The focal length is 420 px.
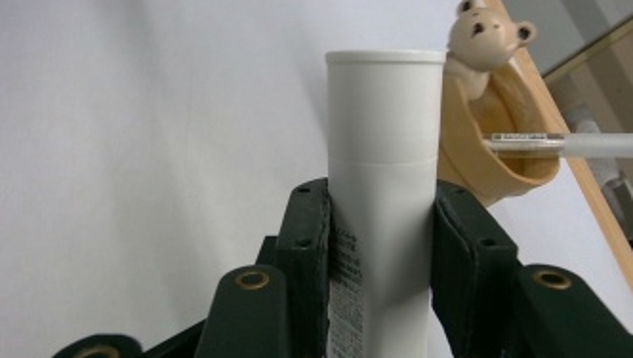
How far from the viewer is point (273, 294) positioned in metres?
0.066

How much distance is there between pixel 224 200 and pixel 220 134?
3.4cm

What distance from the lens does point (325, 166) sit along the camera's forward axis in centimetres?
22.2

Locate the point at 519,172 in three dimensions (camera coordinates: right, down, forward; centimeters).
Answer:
(10.3, -0.3, 20.4)

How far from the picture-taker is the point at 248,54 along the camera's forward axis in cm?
22.9

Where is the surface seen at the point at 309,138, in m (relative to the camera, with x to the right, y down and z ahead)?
(-0.003, -0.022, 0.225)

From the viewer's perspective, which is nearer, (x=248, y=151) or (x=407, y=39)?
(x=248, y=151)

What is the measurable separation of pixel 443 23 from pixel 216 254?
292 millimetres

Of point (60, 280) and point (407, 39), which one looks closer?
point (60, 280)

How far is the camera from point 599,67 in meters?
1.244

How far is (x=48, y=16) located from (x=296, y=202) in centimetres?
15.7

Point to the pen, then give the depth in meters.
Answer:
[595,143], 0.182 meters

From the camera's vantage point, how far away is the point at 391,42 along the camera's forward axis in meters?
0.305

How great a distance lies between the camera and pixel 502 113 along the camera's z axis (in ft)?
0.724

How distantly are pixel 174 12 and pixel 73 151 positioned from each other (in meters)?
0.093

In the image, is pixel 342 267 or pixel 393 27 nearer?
pixel 342 267

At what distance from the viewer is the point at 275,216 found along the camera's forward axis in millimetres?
194

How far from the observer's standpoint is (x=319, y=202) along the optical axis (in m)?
0.092
